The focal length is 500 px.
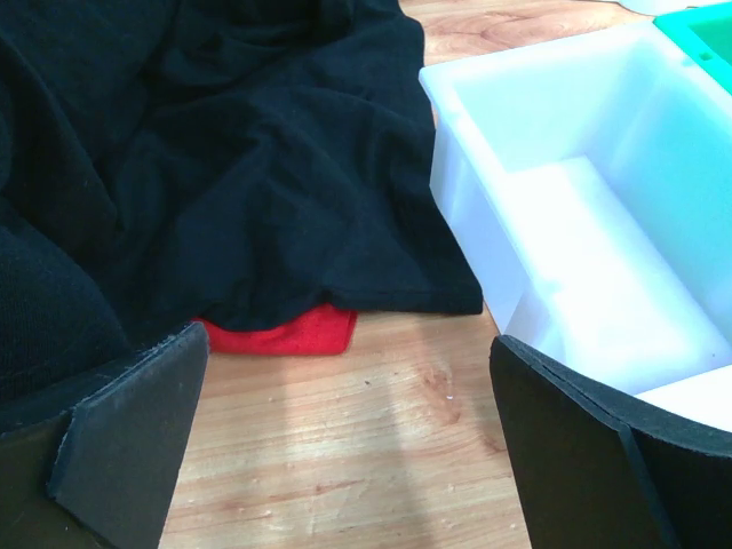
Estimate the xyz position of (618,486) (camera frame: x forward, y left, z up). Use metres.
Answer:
(0.079, -0.040, -0.034)

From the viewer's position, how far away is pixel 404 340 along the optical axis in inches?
9.48

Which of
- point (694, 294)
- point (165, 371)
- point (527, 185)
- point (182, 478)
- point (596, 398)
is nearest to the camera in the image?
point (596, 398)

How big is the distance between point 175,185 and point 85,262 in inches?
2.59

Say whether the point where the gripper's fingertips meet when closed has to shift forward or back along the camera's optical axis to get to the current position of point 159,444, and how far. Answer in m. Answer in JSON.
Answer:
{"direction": "back", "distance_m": 0.036}

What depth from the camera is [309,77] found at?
0.316m

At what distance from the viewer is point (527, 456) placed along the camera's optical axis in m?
0.119

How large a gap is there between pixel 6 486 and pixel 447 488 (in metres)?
0.174

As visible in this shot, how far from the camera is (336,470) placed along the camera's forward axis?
20.8 centimetres

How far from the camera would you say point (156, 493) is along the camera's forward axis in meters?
0.111

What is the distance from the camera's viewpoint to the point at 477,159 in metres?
0.198

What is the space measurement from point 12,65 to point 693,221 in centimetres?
26.9

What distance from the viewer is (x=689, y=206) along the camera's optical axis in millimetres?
239

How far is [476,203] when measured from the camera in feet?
0.686

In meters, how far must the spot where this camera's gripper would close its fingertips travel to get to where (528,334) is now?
0.078

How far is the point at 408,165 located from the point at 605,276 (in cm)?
11.9

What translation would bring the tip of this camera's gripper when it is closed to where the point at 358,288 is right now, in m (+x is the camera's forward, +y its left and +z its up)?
(0.076, -0.002, 0.014)

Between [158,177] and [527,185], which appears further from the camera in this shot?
[527,185]

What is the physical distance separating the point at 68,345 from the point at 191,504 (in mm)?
122

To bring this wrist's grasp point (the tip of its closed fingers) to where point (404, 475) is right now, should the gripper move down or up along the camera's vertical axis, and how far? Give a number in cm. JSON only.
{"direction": "down", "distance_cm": 6.4}

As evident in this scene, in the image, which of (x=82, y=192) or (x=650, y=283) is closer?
(x=82, y=192)

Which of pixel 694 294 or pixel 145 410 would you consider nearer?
pixel 145 410

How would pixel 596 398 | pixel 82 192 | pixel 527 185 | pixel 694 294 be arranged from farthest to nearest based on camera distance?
1. pixel 527 185
2. pixel 694 294
3. pixel 82 192
4. pixel 596 398

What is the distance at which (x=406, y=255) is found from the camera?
0.800 ft

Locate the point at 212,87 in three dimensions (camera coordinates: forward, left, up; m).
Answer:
(0.314, 0.099, 0.120)

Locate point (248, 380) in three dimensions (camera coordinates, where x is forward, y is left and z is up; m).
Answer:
(0.231, 0.055, -0.050)

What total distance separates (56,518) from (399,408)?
0.535 ft
